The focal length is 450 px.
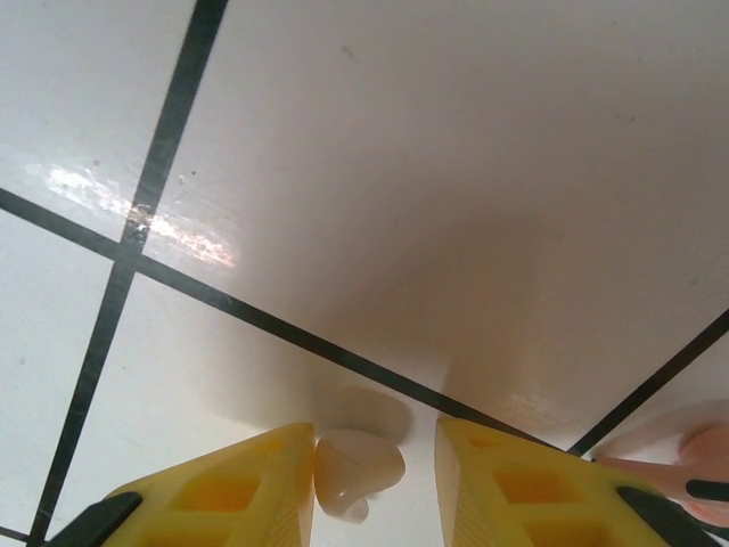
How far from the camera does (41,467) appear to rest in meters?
0.108

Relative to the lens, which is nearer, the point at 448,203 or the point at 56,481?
the point at 448,203

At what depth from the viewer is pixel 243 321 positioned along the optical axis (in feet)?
0.279

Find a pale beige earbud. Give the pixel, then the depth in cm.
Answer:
(359, 470), 9.2 cm

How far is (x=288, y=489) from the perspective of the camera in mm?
67

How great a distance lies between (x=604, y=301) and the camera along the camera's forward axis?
0.080m

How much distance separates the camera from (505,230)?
0.074m

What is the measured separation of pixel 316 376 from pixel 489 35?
0.218 ft

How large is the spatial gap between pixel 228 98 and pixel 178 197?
19 mm

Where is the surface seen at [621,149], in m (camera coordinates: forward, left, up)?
(0.067, -0.039, 0.019)

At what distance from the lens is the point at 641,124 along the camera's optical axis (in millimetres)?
65

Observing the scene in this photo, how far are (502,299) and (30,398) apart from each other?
102 millimetres

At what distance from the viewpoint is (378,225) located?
2.94 inches

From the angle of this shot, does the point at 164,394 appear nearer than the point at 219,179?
No

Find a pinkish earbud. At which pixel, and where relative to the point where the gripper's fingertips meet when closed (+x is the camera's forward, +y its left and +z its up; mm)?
(684, 457), offset (1, -66, -4)

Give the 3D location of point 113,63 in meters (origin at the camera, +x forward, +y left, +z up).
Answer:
(0.064, 0.036, 0.031)

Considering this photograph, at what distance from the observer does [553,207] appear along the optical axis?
72 millimetres

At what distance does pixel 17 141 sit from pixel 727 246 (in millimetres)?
116
